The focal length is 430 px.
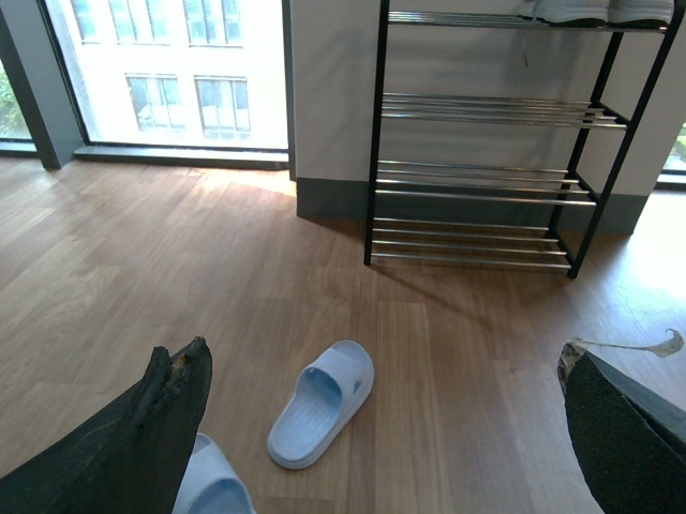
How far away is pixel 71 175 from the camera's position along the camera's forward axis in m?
1.460

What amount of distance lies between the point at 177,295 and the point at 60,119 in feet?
3.544

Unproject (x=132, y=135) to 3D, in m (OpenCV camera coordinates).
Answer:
(-0.875, -0.532, 1.768)

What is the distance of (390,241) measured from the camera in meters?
1.119

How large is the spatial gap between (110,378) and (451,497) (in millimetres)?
574

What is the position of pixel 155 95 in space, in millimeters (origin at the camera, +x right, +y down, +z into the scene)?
(-739, -663, 1680)

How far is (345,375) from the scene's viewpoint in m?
0.668

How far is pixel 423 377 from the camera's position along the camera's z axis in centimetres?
73.8

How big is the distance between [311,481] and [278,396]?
151mm

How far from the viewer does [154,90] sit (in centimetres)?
167.1

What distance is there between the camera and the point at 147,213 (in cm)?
122.6

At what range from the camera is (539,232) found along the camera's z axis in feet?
3.893

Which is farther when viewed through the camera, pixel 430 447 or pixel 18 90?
pixel 18 90

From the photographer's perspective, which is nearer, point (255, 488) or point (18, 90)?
point (255, 488)

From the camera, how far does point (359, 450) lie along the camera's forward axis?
62.9 cm

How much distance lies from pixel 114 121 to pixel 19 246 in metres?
0.870

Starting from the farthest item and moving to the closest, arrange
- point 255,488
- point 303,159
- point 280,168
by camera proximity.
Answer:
1. point 280,168
2. point 303,159
3. point 255,488

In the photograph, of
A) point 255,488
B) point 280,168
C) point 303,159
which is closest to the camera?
point 255,488

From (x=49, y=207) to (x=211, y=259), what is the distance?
0.607m

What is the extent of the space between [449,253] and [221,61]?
1.162 meters

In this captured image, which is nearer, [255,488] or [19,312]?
[255,488]

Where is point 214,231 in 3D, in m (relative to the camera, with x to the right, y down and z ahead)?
(-0.342, -0.084, 1.145)

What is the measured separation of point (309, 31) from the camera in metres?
0.995
